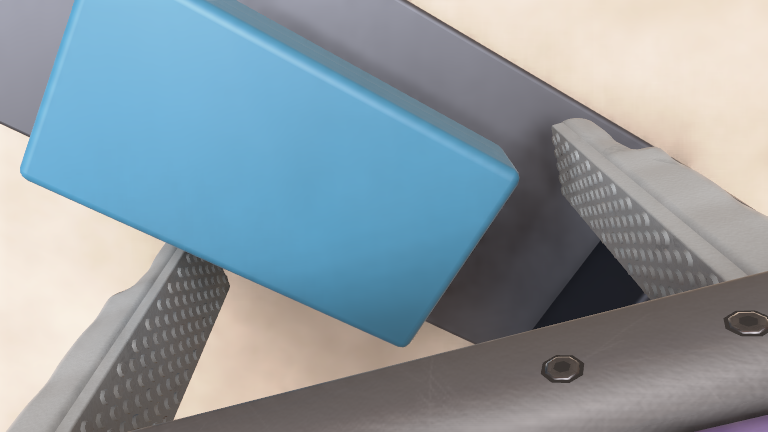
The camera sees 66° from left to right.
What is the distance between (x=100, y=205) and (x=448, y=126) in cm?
8.9

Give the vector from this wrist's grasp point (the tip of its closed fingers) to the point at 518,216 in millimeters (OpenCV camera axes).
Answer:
(49, 2, 28)

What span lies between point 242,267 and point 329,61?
0.187 feet

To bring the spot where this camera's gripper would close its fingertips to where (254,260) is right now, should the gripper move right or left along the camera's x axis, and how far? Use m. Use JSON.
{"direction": "left", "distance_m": 0.033}

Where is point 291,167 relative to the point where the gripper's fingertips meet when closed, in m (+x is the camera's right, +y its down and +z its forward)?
(-0.022, -0.010, -0.043)

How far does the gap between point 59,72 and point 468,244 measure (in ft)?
0.343

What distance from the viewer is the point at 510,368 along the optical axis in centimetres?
6.9

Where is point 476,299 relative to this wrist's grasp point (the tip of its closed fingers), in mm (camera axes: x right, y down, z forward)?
(36, 34, 42)

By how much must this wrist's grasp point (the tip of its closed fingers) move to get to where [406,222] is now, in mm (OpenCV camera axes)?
(6, 4, -37)

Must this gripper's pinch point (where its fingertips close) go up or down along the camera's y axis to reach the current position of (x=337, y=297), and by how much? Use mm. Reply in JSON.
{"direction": "down", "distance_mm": 24}

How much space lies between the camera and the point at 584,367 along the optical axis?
0.216 feet

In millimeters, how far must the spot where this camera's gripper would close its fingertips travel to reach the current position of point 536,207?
61

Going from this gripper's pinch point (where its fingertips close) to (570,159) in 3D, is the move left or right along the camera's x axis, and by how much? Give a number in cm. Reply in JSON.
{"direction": "right", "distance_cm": 5.1}

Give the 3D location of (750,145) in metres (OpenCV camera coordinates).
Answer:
(0.129, -0.025, 0.207)

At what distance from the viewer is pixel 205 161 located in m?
0.142

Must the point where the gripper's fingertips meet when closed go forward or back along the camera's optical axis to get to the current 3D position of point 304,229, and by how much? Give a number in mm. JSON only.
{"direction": "back", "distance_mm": 36}

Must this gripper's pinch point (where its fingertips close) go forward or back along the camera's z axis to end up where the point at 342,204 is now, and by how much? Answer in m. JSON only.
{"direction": "back", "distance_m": 0.039}

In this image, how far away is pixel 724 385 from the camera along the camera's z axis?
0.191 feet

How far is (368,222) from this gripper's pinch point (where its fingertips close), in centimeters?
3.7

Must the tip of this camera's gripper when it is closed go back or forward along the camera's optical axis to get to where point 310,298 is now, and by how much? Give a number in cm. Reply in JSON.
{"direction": "back", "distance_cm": 2.8}
